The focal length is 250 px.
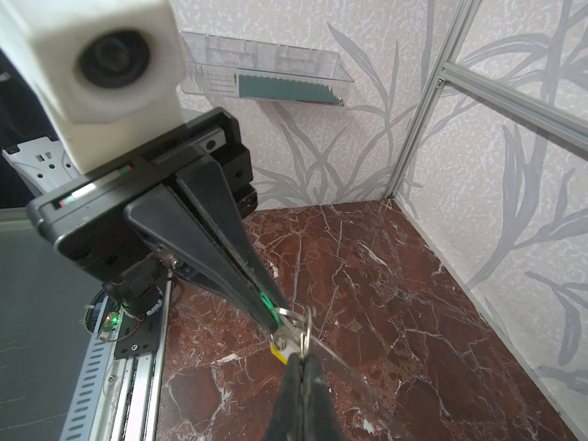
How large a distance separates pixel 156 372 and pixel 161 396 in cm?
4.1

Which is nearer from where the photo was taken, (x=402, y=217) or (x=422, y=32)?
(x=422, y=32)

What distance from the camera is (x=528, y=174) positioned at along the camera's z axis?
51.0 cm

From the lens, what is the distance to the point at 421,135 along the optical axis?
0.778 m

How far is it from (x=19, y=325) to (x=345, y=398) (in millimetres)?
627

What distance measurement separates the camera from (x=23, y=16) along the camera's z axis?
0.053 m

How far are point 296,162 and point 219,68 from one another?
340 millimetres

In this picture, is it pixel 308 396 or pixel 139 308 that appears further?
pixel 139 308

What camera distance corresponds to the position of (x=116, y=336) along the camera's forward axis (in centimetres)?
47.9

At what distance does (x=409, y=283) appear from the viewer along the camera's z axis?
633mm

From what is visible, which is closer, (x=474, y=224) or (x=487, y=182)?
(x=487, y=182)

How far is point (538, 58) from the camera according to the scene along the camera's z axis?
478 millimetres

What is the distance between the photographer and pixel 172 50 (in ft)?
0.270

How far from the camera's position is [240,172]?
6.61 inches

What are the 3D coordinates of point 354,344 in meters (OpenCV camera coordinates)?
(0.127, 0.243, 0.513)

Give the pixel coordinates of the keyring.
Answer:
(307, 335)

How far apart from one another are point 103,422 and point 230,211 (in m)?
0.488

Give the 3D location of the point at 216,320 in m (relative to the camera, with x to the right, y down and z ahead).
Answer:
(-0.162, 0.196, 0.524)
